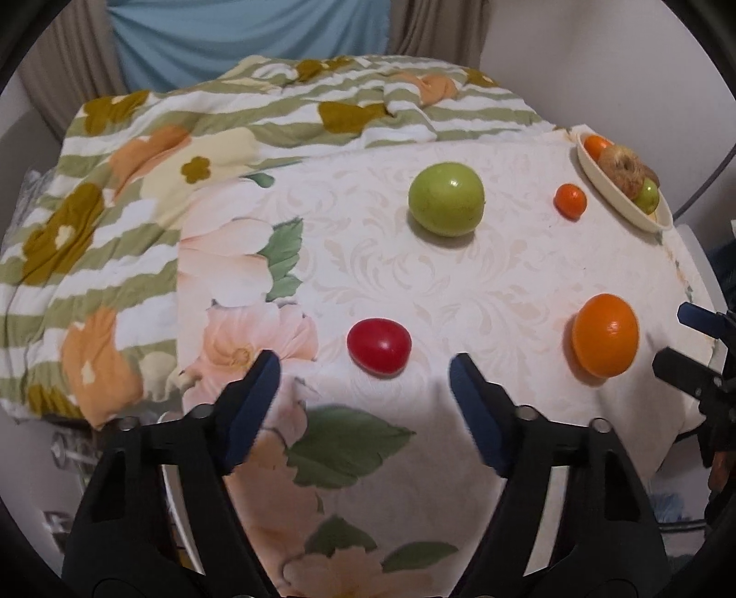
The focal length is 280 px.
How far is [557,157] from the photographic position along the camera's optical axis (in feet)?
0.960

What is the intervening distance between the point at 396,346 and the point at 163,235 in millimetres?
515

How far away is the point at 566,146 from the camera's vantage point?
1.047 feet

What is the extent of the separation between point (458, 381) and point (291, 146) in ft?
1.970

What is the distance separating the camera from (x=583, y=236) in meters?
0.221

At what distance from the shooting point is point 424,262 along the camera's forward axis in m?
0.196

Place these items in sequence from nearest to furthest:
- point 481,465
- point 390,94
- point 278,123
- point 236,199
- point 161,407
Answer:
point 481,465
point 236,199
point 161,407
point 278,123
point 390,94

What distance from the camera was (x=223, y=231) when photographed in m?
0.204

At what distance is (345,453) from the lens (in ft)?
0.437

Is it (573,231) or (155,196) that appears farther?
(155,196)

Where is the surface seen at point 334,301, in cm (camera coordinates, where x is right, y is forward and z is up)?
(-2.0, 17.9, -1.2)

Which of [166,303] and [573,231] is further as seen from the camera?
[166,303]

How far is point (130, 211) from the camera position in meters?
0.436

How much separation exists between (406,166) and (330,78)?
78.6cm

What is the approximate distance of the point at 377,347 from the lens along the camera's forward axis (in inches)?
5.61

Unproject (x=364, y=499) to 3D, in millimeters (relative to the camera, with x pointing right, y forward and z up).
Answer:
(-1, 120, -117)

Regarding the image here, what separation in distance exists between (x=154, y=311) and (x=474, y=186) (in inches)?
17.87

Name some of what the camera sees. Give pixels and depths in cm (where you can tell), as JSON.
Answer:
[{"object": "cream oval bowl", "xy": [598, 177], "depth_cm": 24.2}, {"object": "striped flowered blanket", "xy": [115, 221]}, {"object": "small mandarin", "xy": [569, 200], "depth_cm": 21.6}, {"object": "green apple", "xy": [446, 199], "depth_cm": 17.2}, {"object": "small red fruit", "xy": [378, 345], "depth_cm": 14.3}]
